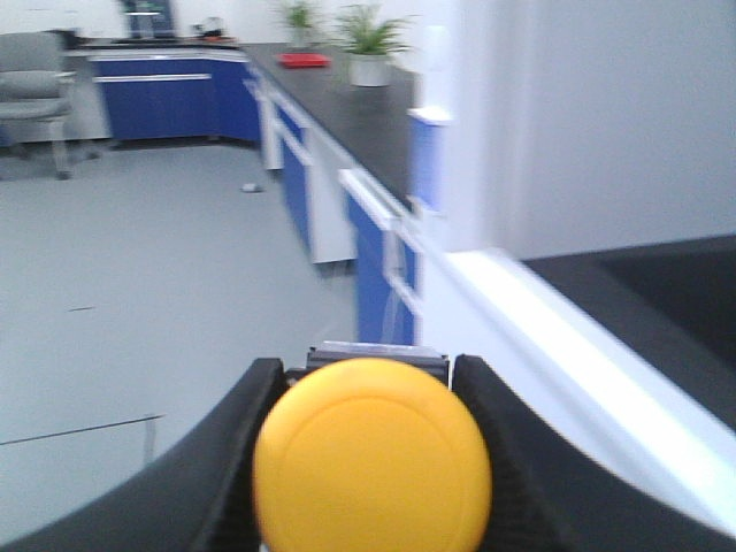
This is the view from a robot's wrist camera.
the surface at column 503, row 472 distance from lens - 85 mm
farther from lens, the surface at column 120, row 245 or the surface at column 375, row 437 - the surface at column 120, row 245
farther target (the surface at column 113, row 470, the surface at column 193, row 458) - the surface at column 113, row 470
which farther the surface at column 705, row 107 or the surface at column 181, row 490 - the surface at column 705, row 107
